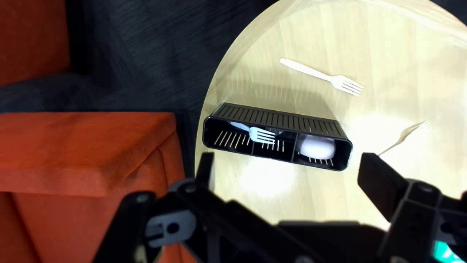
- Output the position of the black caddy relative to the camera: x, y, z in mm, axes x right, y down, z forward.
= 81, -31, 518
